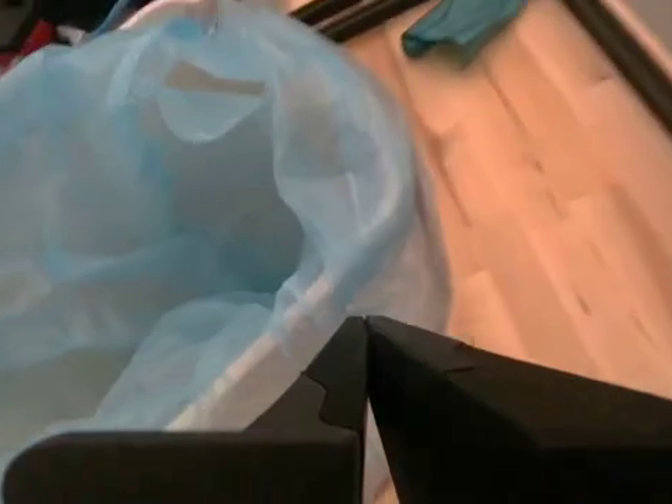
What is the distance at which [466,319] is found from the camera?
39.1 cm

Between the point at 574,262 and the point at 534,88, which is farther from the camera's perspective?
the point at 534,88

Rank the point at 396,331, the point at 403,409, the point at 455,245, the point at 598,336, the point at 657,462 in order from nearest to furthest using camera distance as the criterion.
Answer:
1. the point at 657,462
2. the point at 403,409
3. the point at 396,331
4. the point at 598,336
5. the point at 455,245

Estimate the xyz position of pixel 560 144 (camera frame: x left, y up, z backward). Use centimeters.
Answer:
(-20.7, 9.9, -42.4)

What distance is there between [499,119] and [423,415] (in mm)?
448

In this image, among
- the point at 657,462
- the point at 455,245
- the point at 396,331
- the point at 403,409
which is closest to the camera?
the point at 657,462

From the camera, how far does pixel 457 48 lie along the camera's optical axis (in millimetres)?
506

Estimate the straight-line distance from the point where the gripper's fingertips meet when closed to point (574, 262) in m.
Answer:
0.332

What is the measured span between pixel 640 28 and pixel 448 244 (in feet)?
0.895

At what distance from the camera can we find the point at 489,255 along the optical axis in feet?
1.332

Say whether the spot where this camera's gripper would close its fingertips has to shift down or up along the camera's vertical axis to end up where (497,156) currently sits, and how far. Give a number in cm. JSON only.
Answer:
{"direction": "up", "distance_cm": 11.1}

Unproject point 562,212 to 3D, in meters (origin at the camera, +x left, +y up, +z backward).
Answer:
(-0.196, 0.035, -0.400)

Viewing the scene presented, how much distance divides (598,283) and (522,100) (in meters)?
0.197

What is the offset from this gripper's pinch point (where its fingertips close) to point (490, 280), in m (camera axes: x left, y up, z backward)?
(-0.127, -0.006, -0.288)

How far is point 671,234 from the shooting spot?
0.366 meters

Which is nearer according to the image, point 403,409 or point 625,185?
point 403,409

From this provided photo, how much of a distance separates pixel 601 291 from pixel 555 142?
147mm

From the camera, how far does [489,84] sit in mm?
474

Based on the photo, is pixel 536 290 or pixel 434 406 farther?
pixel 536 290

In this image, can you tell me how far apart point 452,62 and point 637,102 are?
182 millimetres

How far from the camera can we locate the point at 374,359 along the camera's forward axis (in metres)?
0.083

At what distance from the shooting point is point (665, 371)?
332mm

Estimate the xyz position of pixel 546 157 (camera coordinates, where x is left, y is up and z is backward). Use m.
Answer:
(-0.194, 0.087, -0.423)

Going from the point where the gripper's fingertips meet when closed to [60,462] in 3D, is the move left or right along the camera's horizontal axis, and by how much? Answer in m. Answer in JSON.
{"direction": "left", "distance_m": 0.029}

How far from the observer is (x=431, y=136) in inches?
18.62

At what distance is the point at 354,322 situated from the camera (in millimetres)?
100

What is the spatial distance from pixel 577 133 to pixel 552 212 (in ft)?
0.273
